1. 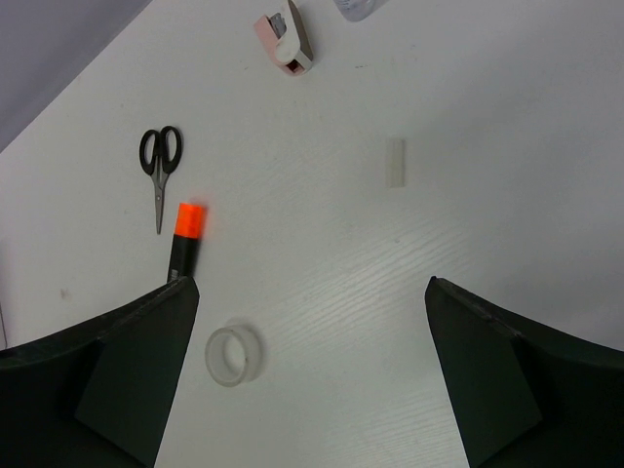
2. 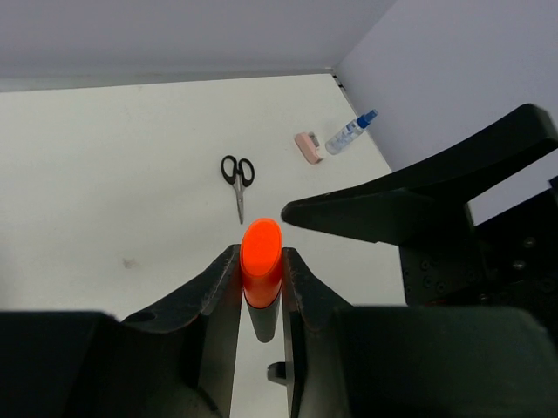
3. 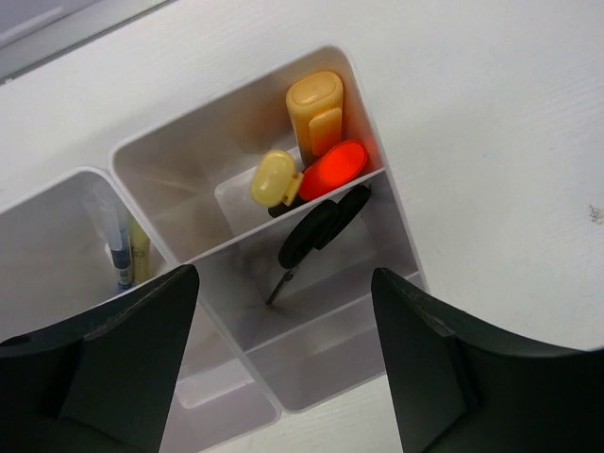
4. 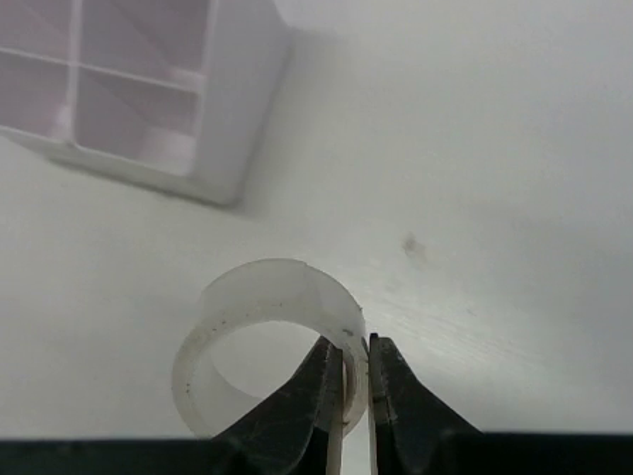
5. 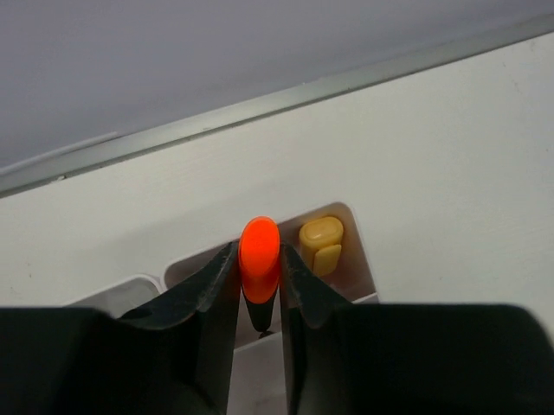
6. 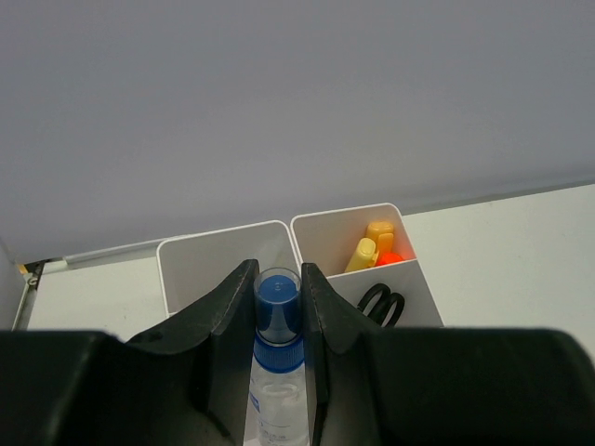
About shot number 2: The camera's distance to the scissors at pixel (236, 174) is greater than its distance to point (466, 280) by 39.6 cm.
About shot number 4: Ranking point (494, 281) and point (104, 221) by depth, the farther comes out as point (104, 221).
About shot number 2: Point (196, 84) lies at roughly 58.6 cm from the camera.
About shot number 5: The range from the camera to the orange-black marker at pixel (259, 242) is 12.5 cm.
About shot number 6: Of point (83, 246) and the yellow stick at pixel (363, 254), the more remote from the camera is point (83, 246).
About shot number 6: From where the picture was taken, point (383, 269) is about 28.0 cm away.
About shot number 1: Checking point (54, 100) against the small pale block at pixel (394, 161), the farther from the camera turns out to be point (54, 100).
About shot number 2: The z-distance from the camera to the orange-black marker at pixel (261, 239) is 12.7 cm.
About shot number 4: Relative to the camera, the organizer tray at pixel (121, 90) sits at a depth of 39.5 cm.
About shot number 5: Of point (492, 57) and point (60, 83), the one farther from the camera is point (492, 57).
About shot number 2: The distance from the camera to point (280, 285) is 13.3 cm.
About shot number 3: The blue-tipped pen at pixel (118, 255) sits 18.8 cm from the camera.
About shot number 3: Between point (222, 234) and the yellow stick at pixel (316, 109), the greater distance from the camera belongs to point (222, 234).
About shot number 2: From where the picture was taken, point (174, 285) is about 43.0 cm away.
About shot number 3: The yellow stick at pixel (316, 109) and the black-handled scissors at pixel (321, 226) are 5.6 cm apart.
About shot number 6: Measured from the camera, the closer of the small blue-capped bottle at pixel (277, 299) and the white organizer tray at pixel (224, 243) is the small blue-capped bottle.
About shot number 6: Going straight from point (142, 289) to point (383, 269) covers 26.0 cm.
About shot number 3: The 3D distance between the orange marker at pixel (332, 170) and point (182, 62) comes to 17.3 cm.
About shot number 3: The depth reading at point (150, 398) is 10.6 cm.
